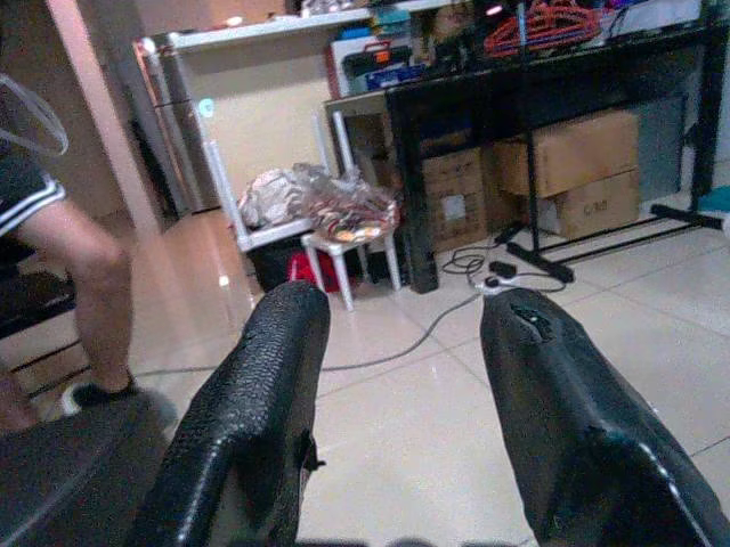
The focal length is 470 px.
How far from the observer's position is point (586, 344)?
72mm

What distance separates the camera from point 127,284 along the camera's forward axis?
3.138ft

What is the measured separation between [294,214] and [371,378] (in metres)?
0.796

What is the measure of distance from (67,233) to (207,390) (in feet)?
3.274

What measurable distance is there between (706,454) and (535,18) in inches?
48.01

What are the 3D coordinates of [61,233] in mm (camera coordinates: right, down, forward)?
(-590, -76, 886)

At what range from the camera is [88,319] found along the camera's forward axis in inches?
37.09

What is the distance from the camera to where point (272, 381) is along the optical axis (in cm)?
6.5

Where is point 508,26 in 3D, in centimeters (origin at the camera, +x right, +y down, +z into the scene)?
(42.6, -76.2, 143.8)

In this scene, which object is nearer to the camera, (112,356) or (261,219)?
(112,356)

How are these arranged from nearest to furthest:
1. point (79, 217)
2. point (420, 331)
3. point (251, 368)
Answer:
point (251, 368)
point (79, 217)
point (420, 331)

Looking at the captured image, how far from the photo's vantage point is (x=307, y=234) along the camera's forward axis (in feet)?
5.813

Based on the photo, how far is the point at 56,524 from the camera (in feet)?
1.940

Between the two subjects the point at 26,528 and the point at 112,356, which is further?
the point at 112,356

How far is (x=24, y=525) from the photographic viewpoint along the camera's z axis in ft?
1.833

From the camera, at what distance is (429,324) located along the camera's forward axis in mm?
1402

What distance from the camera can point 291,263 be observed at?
1726 mm

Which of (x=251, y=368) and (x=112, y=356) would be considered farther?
(x=112, y=356)

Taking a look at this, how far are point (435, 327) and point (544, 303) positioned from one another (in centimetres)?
130.6

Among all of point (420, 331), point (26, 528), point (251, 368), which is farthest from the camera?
point (420, 331)

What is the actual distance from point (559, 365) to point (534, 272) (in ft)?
5.245

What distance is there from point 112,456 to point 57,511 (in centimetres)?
10.7

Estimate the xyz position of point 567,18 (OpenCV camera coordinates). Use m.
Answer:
(0.575, -0.743, 1.357)
